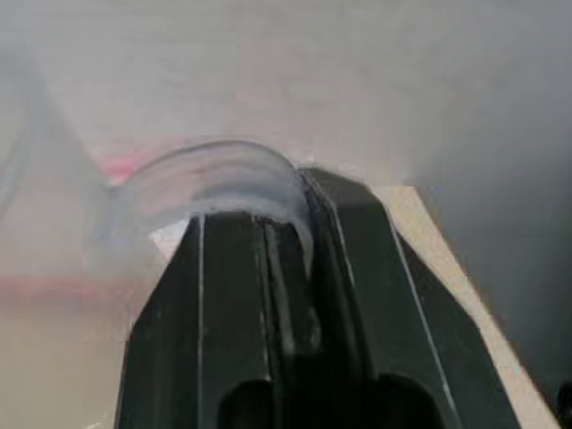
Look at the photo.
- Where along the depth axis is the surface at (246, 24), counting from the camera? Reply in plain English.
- Seen from the camera, the surface at (246, 24) lies at a depth of 22.2 in.
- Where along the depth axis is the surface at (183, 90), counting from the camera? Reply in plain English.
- Seen from the camera, the surface at (183, 90) lies at a depth of 22.7 in.
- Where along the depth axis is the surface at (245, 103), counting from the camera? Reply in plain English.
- Seen from the camera, the surface at (245, 103) lies at a depth of 23.3 in.
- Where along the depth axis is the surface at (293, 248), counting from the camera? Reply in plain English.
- Seen from the camera, the surface at (293, 248) lies at a depth of 3.0 in.
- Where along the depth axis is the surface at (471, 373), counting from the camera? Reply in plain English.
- Seen from the camera, the surface at (471, 373) lies at a depth of 2.5 in.
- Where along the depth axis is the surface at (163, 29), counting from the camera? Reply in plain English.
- Seen from the camera, the surface at (163, 29) lies at a depth of 21.9 in.
